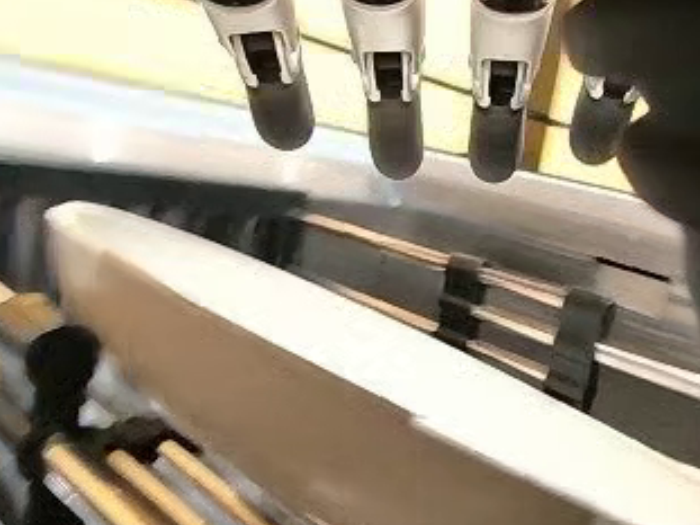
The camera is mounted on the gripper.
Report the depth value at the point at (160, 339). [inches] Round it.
6 in
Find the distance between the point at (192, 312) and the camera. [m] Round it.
0.15 m
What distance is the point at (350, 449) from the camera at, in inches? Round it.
5 in
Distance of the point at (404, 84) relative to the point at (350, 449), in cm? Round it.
10 cm
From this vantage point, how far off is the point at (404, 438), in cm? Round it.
12 cm
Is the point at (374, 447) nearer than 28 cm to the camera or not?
yes
